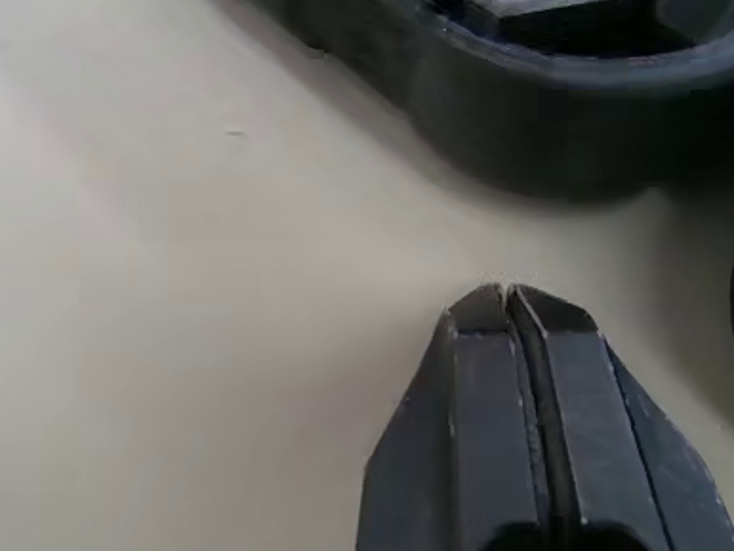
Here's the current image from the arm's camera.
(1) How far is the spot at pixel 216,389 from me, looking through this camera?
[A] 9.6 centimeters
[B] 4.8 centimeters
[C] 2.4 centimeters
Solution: A
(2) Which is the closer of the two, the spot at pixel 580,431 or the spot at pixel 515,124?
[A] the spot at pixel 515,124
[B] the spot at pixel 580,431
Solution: B
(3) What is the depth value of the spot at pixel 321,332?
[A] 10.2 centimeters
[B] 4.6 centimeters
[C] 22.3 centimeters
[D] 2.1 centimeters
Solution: A
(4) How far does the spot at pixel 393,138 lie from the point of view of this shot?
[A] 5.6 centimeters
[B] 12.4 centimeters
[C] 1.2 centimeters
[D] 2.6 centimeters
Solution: B
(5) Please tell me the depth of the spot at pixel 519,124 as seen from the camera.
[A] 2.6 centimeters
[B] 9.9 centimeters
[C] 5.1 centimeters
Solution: B
